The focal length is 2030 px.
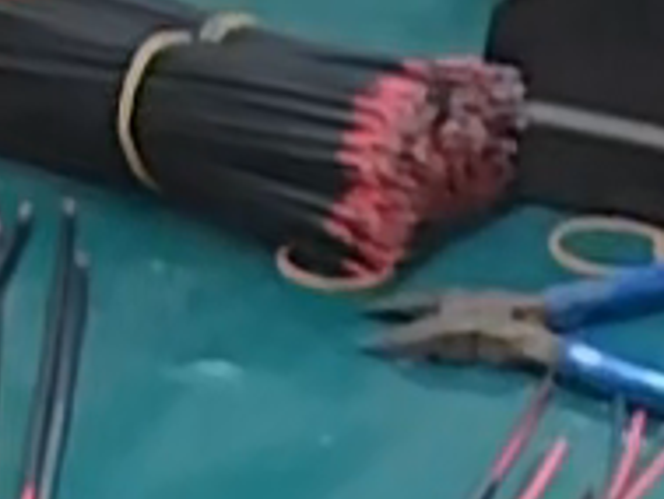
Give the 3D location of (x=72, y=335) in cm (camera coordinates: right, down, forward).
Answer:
(-6.6, 2.2, 51.2)

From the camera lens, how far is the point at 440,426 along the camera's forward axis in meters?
0.491

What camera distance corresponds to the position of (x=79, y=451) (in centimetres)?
45.7

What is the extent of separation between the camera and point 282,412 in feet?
1.563

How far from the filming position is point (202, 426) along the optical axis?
0.472 meters

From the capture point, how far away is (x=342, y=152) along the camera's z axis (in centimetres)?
53.5

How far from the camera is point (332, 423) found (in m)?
0.478

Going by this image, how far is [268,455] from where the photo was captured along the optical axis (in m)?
0.459

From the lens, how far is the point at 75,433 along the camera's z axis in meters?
0.463

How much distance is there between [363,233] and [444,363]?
50 mm

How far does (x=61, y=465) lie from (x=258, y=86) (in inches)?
5.78

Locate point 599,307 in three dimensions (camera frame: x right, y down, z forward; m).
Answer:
(0.070, 0.015, 0.539)

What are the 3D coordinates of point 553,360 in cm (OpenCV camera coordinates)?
(5.5, 2.8, 51.0)

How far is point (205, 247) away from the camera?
0.565m
